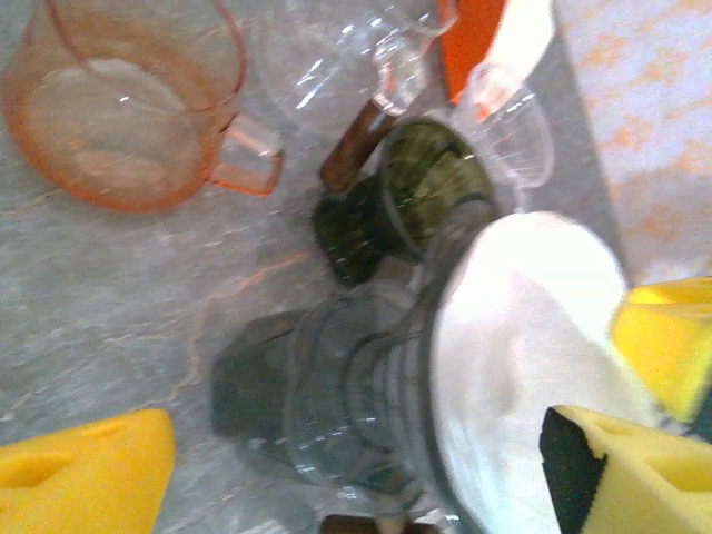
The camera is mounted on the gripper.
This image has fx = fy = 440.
<question>What distance along the pointing axis separates the jaws from the dark green dripper at (389, 216)? Use a full sentence.</question>
<answer>The forward distance from the fingertips along the tool axis to the dark green dripper at (389, 216) is 0.159 m.</answer>
<question>Lateral shift needed to align the end effector with the dark green dripper at (389, 216)? Use a full sentence.</question>
<answer>The TCP must translate sideways to align with the dark green dripper at (389, 216), by 0.018 m to the right.</answer>
